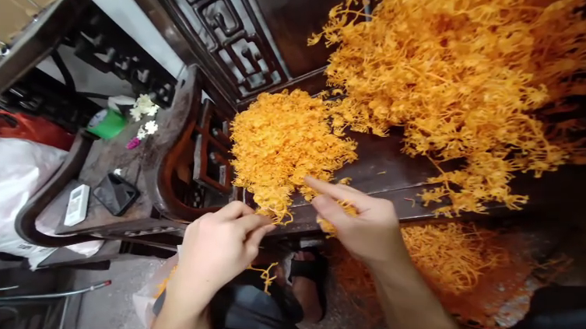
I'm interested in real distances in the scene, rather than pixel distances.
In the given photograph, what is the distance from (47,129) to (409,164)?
3.335ft

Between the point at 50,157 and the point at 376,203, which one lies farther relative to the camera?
the point at 50,157

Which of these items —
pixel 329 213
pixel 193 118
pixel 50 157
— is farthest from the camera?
pixel 50 157

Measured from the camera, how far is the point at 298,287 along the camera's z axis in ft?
1.957

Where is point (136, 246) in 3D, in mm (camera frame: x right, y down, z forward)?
(-502, 341, 669)

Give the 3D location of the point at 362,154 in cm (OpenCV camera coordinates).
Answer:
(13.8, -2.4, 54.8)

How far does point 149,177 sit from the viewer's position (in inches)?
13.65

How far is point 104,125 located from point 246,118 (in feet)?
1.422

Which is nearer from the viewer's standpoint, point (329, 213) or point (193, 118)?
point (329, 213)

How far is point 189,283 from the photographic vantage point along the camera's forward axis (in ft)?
0.656

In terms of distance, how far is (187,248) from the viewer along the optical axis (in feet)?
0.732

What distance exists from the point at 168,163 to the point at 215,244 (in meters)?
0.242

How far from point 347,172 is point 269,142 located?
7.09 inches

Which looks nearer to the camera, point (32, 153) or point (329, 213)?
point (329, 213)

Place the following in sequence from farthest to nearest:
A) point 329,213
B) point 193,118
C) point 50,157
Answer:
point 50,157, point 193,118, point 329,213

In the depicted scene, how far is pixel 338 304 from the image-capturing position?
62.6 cm

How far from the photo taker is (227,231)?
0.220m

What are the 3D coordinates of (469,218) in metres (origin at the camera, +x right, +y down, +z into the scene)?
(0.392, 0.165, 0.605)

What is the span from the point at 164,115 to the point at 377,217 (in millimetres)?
561

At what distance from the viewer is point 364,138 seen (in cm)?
57.1

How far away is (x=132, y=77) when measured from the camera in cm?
52.0

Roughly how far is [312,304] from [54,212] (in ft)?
2.479

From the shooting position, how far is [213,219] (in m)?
0.229
